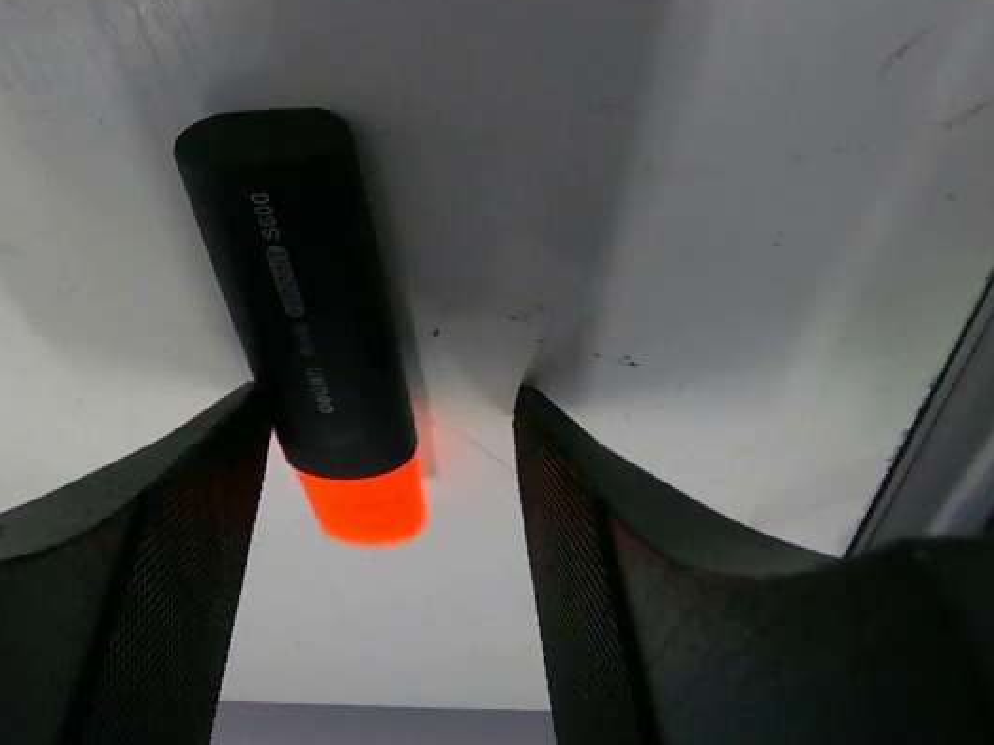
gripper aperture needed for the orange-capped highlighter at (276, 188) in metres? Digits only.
0.026
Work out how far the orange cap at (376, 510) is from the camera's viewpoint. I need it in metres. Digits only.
0.159
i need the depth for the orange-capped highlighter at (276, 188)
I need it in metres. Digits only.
0.100
